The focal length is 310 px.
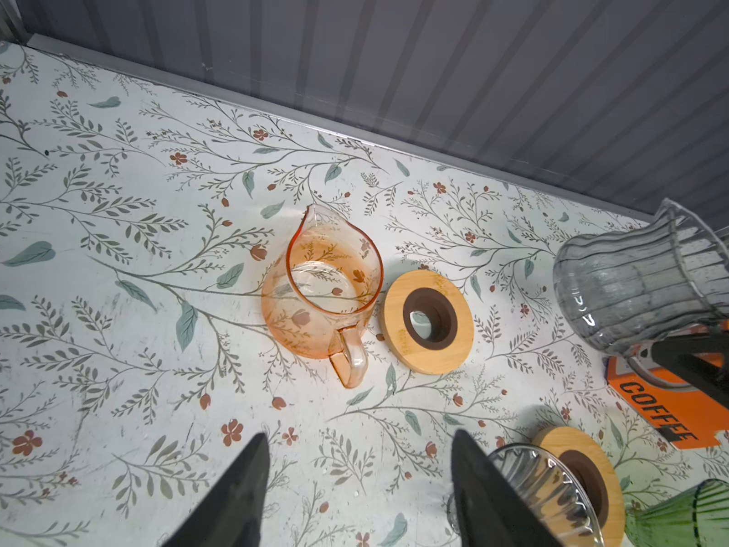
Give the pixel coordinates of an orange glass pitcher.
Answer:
(324, 293)

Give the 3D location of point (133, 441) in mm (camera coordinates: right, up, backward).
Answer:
(-168, -114, -220)

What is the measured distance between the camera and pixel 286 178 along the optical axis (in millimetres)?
350

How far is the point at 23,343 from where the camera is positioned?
8.69 inches

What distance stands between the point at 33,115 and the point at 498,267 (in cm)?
51.8

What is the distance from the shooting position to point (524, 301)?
0.391 metres

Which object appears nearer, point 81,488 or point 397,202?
point 81,488

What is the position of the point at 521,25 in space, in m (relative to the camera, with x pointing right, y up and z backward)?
(0.170, 0.251, -0.336)

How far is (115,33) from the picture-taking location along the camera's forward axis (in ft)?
1.136

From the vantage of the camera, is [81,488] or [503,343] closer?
[81,488]

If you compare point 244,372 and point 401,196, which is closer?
point 244,372

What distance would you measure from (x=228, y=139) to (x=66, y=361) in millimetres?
246

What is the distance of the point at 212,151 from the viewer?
33.3 cm

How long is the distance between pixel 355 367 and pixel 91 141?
0.327 m

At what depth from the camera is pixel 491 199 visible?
1.468ft

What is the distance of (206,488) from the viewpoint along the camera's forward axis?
222mm

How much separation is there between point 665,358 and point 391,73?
15.19 inches

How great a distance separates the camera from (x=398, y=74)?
1.259ft
